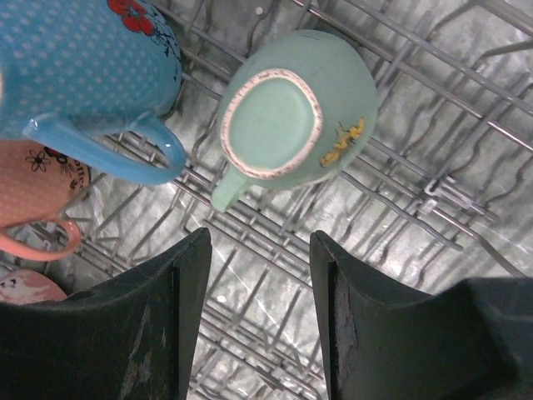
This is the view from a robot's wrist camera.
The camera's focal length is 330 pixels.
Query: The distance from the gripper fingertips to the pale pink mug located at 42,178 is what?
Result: 0.170 m.
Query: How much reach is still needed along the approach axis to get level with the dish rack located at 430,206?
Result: 0.041 m.
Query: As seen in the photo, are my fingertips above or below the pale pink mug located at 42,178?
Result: Below.
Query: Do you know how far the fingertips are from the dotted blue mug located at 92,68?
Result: 0.108 m.
